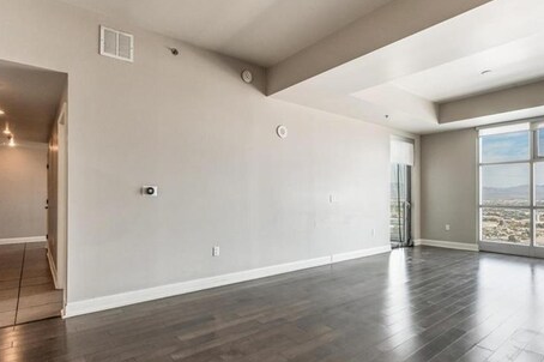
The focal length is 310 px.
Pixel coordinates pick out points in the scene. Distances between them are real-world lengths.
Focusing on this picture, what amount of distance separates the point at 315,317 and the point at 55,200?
14.3 feet

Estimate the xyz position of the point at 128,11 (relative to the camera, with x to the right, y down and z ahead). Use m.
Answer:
(-1.47, -1.76, 3.49)

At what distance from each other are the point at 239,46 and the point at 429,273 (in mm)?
4368

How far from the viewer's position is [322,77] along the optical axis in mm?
4041

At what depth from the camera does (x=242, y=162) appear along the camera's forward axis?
4607mm

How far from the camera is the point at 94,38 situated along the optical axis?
140 inches

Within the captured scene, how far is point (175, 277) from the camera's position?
3944 mm

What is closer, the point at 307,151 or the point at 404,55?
the point at 404,55

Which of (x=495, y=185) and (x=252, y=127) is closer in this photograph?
(x=252, y=127)

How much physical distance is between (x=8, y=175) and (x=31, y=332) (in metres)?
7.19

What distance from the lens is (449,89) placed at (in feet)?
18.6

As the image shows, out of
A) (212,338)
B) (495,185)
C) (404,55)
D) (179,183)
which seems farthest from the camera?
(495,185)

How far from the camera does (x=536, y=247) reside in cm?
575

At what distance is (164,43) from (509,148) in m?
6.91

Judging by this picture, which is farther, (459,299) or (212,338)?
(459,299)

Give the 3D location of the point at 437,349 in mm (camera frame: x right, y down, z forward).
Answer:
(1345, 1362, 2334)

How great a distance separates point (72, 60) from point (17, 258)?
16.2 ft

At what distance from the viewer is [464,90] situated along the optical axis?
18.7 ft

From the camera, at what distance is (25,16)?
3226 mm

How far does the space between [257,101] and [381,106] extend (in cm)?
234

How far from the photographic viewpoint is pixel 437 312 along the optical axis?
122 inches

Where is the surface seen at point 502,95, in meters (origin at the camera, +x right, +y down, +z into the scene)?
(4.38, -1.61, 5.61)

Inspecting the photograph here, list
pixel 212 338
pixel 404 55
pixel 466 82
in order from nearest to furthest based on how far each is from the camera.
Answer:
pixel 212 338 < pixel 404 55 < pixel 466 82
